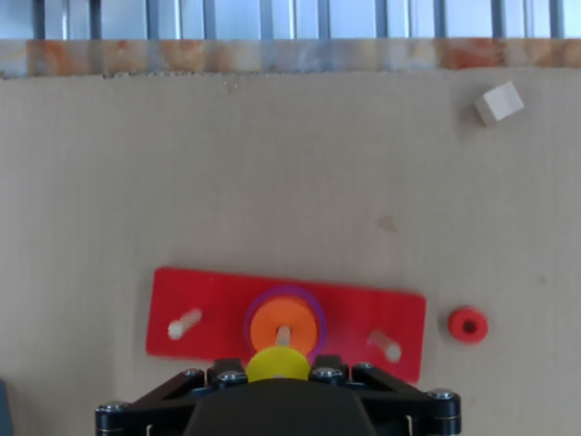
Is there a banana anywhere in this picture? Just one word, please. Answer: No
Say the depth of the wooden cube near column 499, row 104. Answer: approximately 35.1 cm
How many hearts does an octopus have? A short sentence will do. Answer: An octopus has three hearts.
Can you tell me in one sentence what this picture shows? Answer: A black gripper holds a yellow disc over a red board with pegs, where orange and purple rings are stacked on the middle peg, while a small red ring and a pale block lie nearby on a beige surface.
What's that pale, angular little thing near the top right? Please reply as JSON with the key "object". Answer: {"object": "small wooden block"}
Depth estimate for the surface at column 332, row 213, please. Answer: approximately 36.8 cm
